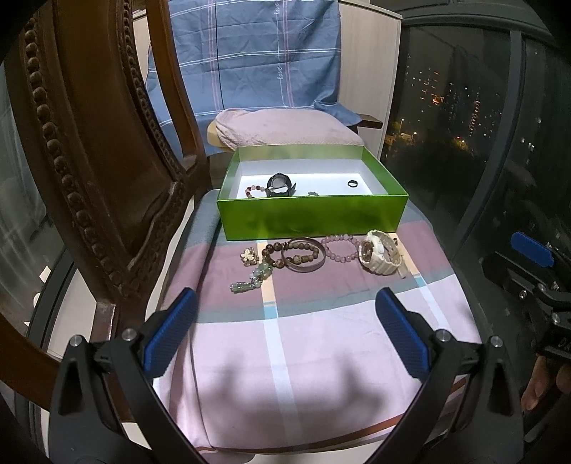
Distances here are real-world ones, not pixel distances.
What distance is there between the point at <334, 110> and the point at <281, 301>? -> approx. 92.8 cm
hey which is further back, the point at <307, 342> or the point at <190, 255> -> the point at <190, 255>
What is the depth value of the point at <281, 301>? -> approx. 24.7 cm
Is the point at <186, 64> less than 47 cm away from where the picture was taken? -> nope
